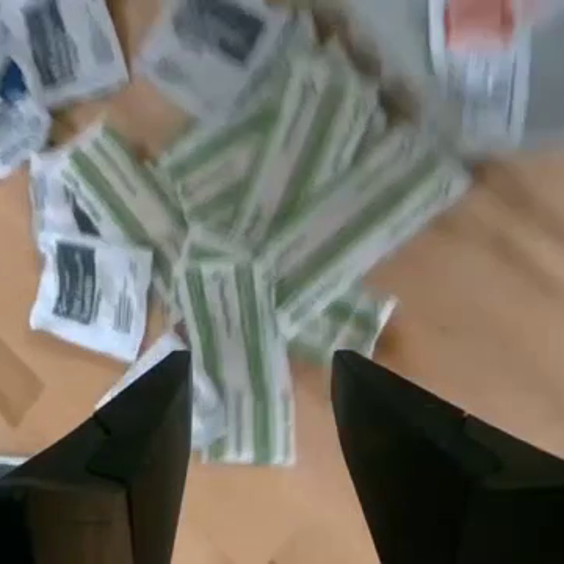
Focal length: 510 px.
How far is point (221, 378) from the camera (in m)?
0.21
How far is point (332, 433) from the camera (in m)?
0.20
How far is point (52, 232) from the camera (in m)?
0.23
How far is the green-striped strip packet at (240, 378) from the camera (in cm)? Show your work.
Actual size: about 8.2 cm
Opposite edges: (224, 264), (253, 462)
Size in the image = sqrt((253 - 224)^2 + (462 - 264)^2) = 200 px
Depth = focal length * actual size / size in the image = 510 * 8.2 / 200 = 20.9 cm
